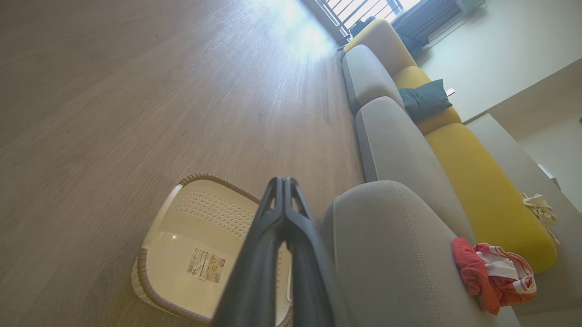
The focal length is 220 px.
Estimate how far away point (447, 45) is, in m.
2.595
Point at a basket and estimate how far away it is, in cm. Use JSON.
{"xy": [182, 241], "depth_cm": 47.2}
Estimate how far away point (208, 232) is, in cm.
51.9
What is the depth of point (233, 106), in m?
0.846
